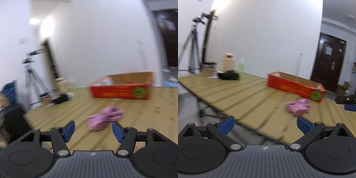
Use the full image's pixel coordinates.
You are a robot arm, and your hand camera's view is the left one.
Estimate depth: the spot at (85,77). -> It's 244.4 cm away.
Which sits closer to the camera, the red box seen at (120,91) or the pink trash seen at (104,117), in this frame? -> The pink trash is closest.
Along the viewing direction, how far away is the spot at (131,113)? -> Somewhere near 32.1 cm.
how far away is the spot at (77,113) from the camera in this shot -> The spot at (77,113) sits about 44.6 cm away.
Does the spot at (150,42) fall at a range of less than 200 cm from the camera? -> yes
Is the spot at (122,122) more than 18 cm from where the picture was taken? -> yes
